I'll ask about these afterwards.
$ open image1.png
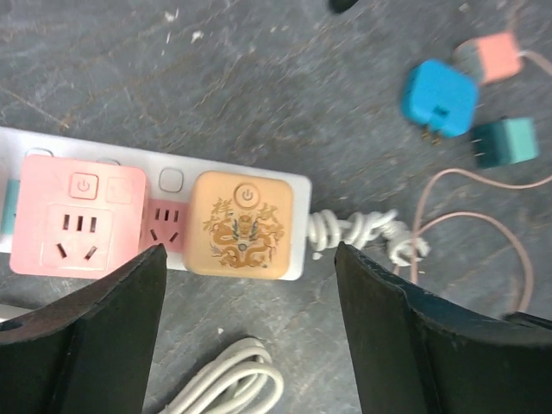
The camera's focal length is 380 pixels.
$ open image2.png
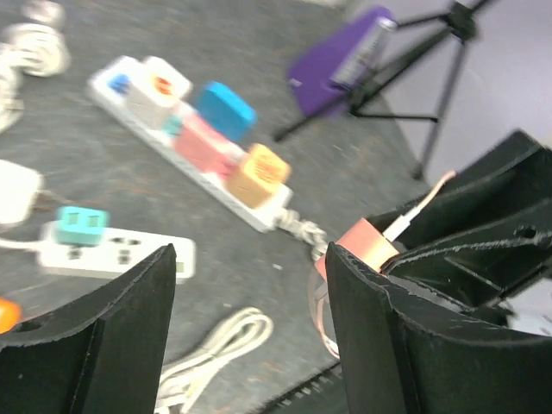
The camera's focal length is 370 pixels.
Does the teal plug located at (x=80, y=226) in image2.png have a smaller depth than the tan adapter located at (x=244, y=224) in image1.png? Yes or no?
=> No
